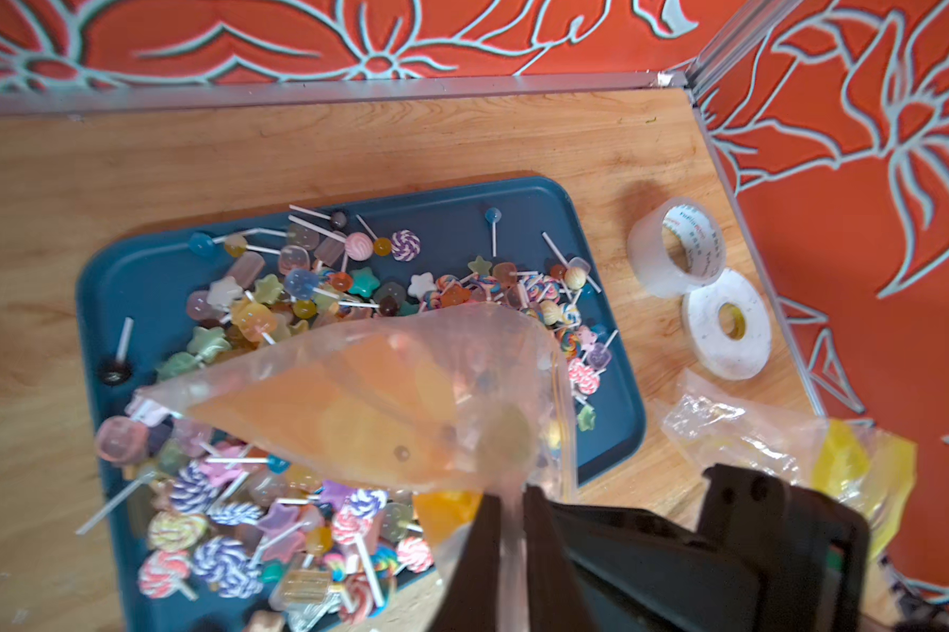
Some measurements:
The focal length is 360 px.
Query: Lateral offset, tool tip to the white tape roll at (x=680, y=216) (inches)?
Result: 7.6 inches right
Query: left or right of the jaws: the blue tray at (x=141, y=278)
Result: left
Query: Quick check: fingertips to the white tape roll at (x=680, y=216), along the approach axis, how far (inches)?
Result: about 13.2 inches
